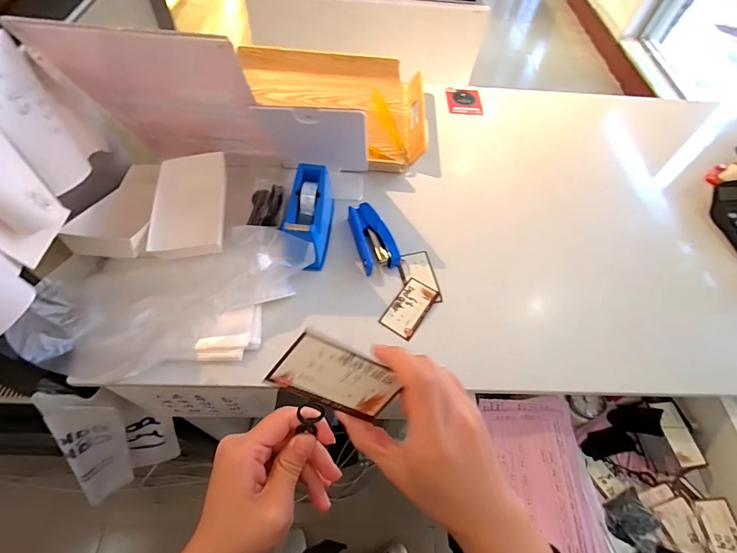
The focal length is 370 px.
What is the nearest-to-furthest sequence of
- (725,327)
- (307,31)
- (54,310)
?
(54,310)
(725,327)
(307,31)

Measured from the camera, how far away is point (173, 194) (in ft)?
1.672

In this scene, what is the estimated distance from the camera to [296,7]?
1.879m

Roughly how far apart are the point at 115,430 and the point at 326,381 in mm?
543

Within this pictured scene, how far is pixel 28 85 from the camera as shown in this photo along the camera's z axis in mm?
360

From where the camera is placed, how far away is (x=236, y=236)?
493 millimetres

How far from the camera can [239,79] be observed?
0.429 metres

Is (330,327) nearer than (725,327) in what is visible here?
Yes

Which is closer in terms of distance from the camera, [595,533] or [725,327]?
[595,533]

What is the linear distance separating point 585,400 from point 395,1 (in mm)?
2043

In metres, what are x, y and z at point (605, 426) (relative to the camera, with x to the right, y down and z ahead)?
(0.351, 0.223, 0.554)

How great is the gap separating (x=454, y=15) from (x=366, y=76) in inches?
55.73

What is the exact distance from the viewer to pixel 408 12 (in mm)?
1893

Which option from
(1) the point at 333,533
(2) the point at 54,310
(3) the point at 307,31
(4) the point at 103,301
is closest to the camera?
(2) the point at 54,310

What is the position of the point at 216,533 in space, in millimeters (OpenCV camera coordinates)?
(-98, 166, 242)

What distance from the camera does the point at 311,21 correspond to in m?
1.938

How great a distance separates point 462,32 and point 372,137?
1.578 m

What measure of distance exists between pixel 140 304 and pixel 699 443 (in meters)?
0.801

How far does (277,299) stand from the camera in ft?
1.677

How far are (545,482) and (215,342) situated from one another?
46.0cm

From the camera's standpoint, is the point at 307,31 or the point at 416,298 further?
the point at 307,31

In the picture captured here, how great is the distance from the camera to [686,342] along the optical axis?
0.708 m

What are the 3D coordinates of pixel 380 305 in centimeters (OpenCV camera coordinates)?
(1.7, 4.0, 52.4)
